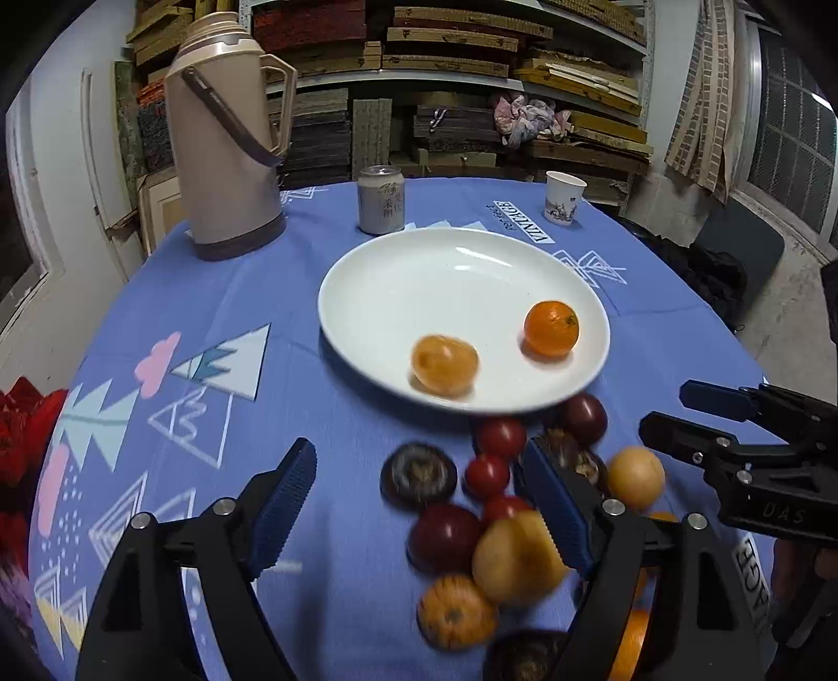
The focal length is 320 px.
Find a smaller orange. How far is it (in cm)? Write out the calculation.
Pixel: (551, 325)
Opposite edges: (551, 300), (551, 358)
Span in pixels = 358 - 300 = 58 px
True span: about 4.6 cm
Depth = focal length * true span / span in pixels = 320 * 4.6 / 58 = 25.4 cm
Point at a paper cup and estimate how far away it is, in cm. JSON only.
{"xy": [565, 190], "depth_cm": 44.3}
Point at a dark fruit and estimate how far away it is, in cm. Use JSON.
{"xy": [446, 533], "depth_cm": 13.6}
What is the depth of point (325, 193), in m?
0.54
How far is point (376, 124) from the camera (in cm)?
109.7
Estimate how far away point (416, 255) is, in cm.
34.9
